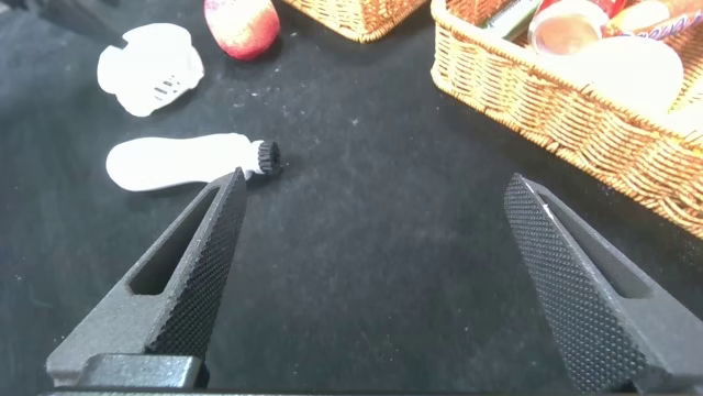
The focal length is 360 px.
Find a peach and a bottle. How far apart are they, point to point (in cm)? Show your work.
Peach: at (242, 24), depth ≈ 34.5 cm
Bottle: at (181, 163), depth ≈ 29.5 cm
Difference across the image ≈ 14.4 cm
Depth difference = 34.5 − 29.5 = 5.0 cm
Total distance = √(difference across the image² + depth difference²) = √(14.4² + 5.0²) = 15.2 cm
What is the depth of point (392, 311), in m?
0.23
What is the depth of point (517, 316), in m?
0.21
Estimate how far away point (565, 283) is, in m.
0.09
